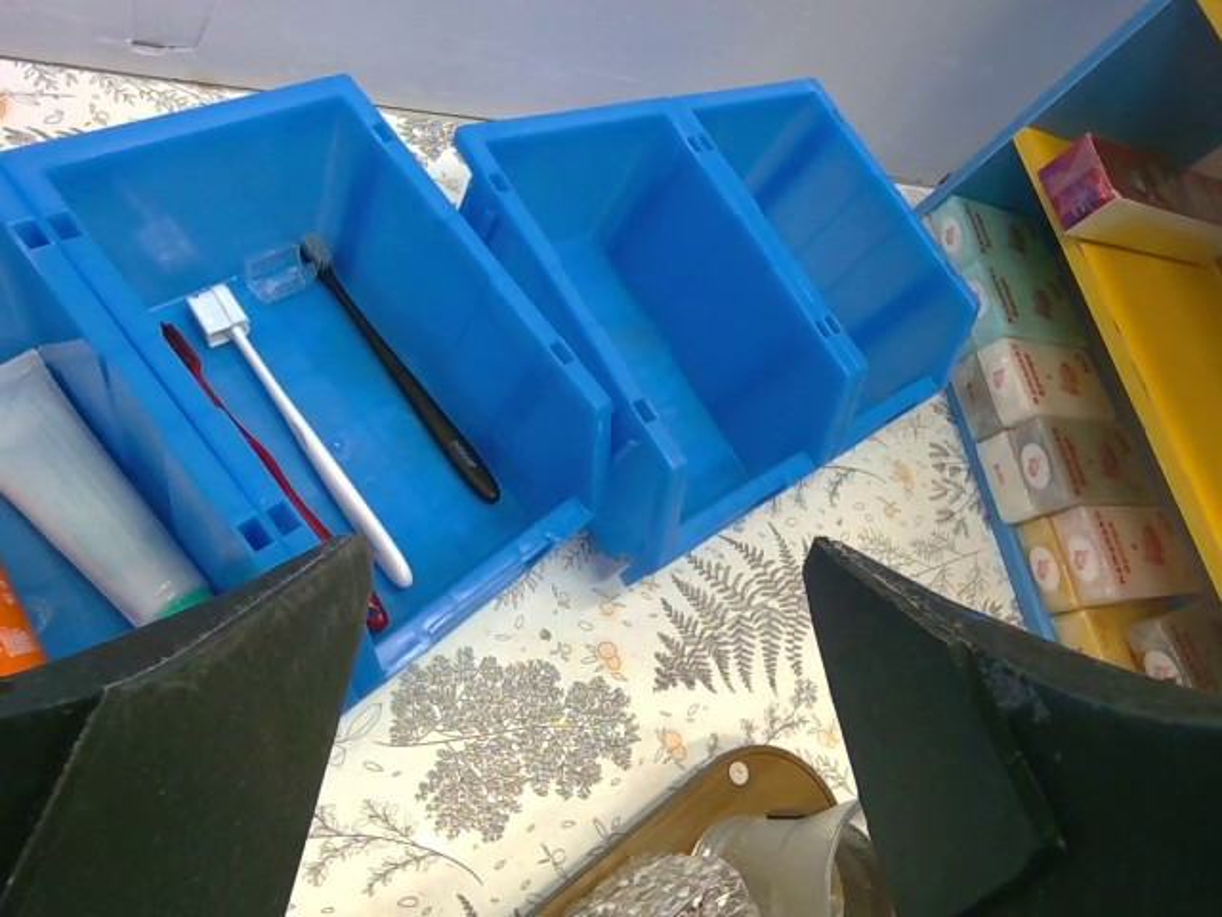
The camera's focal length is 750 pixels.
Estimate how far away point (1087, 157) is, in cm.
50.9
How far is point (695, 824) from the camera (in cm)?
36.7
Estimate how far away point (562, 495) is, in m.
0.39
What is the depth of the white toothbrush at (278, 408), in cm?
38.3
